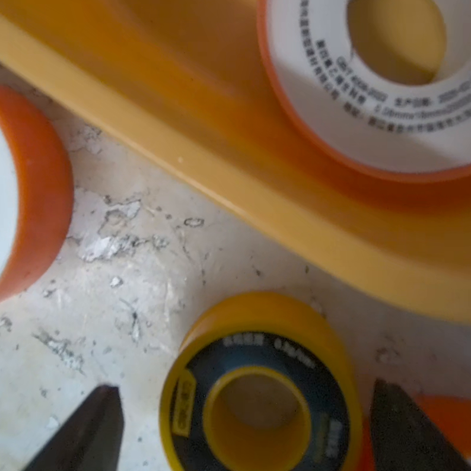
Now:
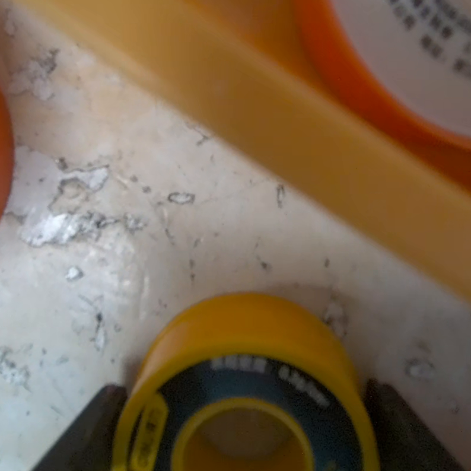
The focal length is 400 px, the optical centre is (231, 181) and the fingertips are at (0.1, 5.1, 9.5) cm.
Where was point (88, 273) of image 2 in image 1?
[126, 281]
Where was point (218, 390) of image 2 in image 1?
[230, 362]
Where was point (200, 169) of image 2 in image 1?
[207, 200]
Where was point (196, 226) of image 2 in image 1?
[205, 243]
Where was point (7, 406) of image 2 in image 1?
[67, 387]
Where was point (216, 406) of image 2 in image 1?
[230, 374]
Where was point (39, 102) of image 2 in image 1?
[91, 155]
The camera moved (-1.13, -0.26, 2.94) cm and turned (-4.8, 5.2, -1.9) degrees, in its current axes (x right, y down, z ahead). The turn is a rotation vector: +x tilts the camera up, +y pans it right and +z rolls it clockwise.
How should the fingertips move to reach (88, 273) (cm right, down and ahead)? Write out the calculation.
In image 1: (126, 281)
Lens distortion: small
Corrected for the turn = (126, 281) rotated by (4.8, -5.2, 1.9) degrees = (86, 244)
Parallax in y = 244 - 273 = -29 px
Pixels from centre = 244 - 181 = 63 px
Depth = (focal length * move down - pixels from centre * move ahead) / parallax = (400 * (-0.26) - 63 * 2.94) / (-29) = (-104 - 185.22) / (-29) = -289.22 / (-29) = 10.0 cm
Right of the camera = (x - centre x) * depth / focal length = (88 - 231) * 10.0 / 400 = -3.6 cm
Down from the camera = (y - centre y) * depth / focal length = (273 - 181) * 10.0 / 400 = 2.3 cm
From the fingertips = (right, down, depth) - fingertips = (-3.6, 2.3, 10.0) - (0.1, 5.1, 9.5) = (-3.7, -2.8, 0.5) cm
Would the fingertips close on that exact spot? no
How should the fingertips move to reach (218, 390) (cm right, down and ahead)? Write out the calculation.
In image 1: (230, 362)
Lens distortion: small
Corrected for the turn = (230, 362) rotated by (4.8, -5.2, 1.9) degrees = (189, 323)
Parallax in y = 323 - 390 = -67 px
Pixels from centre = 323 - 181 = 142 px
Depth = (focal length * move down - pixels from centre * move ahead) / parallax = (400 * (-0.26) - 142 * 2.94) / (-67) = (-104 - 417.48) / (-67) = -521.48 / (-67) = 7.8 cm
Right of the camera ≈ -0.3 cm
Down from the camera ≈ 3.8 cm
From the fingertips = (right, down, depth) - fingertips = (-0.3, 3.8, 7.8) - (0.1, 5.1, 9.5) = (-0.4, -1.3, -1.7) cm
Would the fingertips close on that exact spot? no
